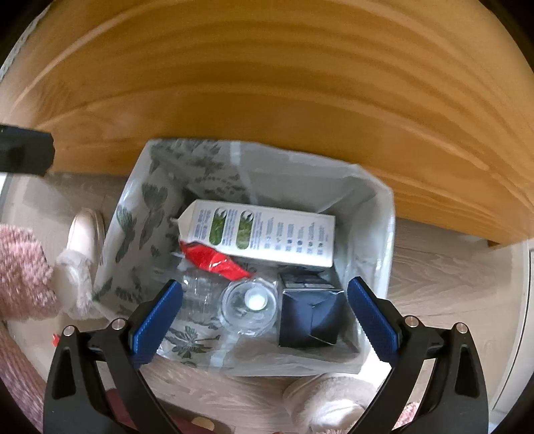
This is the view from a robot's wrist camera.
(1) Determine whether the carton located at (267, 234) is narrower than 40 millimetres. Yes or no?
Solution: no
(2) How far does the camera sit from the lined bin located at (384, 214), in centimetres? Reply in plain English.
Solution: The range from the camera to the lined bin located at (384, 214) is 16.2 centimetres.
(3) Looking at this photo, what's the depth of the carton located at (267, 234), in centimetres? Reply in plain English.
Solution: The range from the camera to the carton located at (267, 234) is 26.9 centimetres.
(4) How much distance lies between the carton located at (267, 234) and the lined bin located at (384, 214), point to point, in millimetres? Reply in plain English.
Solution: A string stretched from the carton located at (267, 234) to the lined bin located at (384, 214) would measure 150 millimetres.
